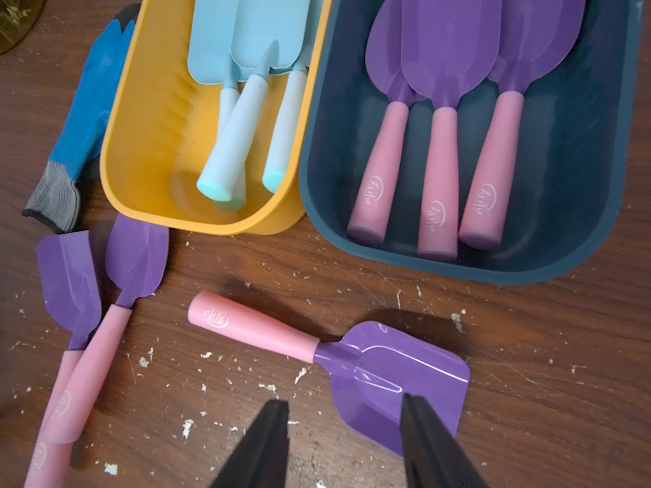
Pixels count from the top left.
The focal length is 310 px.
Input: What distance lies between the purple shovel at (400, 374) and the tips of the gripper? (Unit: centimetres) Digits only.
Output: 12.2
